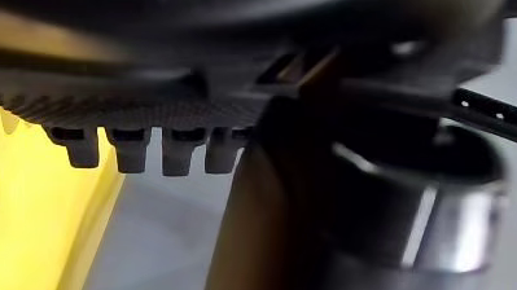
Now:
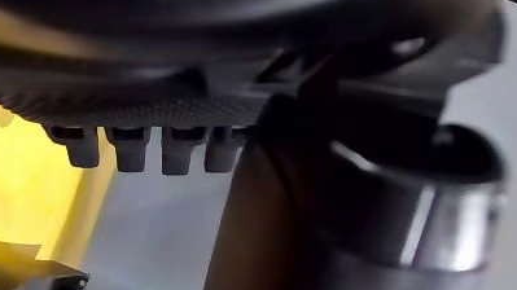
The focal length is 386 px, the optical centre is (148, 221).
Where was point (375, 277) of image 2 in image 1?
on the gripper
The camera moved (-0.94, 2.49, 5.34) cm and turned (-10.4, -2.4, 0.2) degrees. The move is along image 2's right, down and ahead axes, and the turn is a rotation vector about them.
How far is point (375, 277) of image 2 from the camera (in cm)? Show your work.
In image 1: it moves with the camera, so can't triangulate
Estimated depth ~ 4.5 cm
